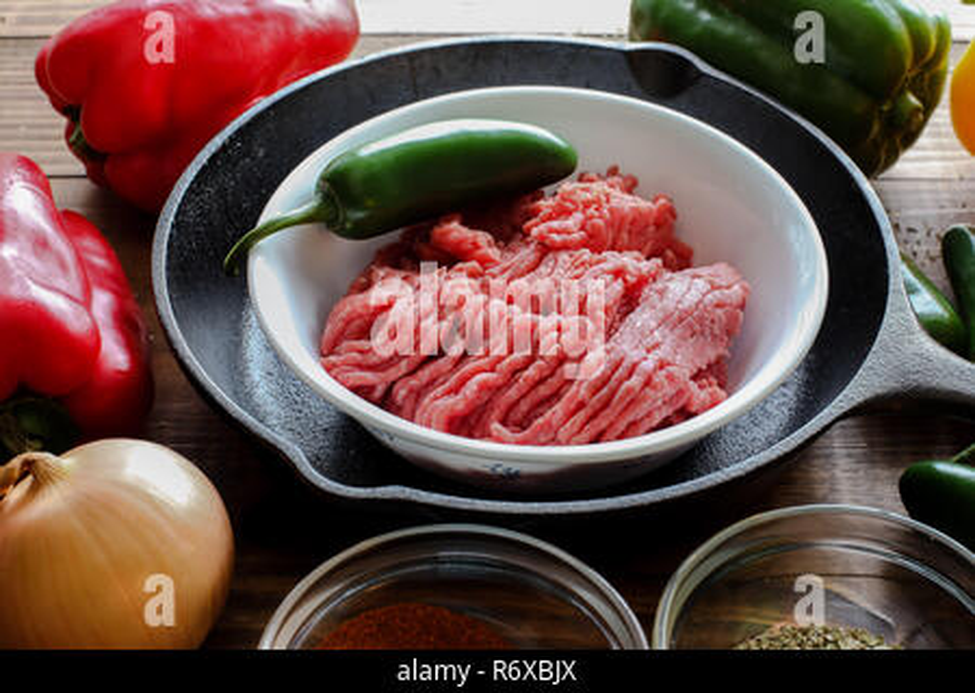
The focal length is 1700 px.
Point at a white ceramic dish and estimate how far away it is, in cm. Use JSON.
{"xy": [603, 139], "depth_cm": 57.2}
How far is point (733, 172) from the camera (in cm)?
54.9
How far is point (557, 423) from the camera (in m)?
0.483
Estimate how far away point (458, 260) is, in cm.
53.4
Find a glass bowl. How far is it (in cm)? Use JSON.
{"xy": [462, 585], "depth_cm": 46.4}
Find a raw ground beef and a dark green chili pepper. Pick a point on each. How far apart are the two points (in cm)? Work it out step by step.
Raw ground beef: at (542, 334), depth ≈ 49.1 cm
Dark green chili pepper: at (423, 176), depth ≈ 53.0 cm
Difference across the image ≈ 6.1 cm
Depth difference = 53.0 - 49.1 = 3.9 cm
Straight-line distance = √(difference across the image² + depth difference²) = √(6.1² + 3.9²) = 7.2 cm
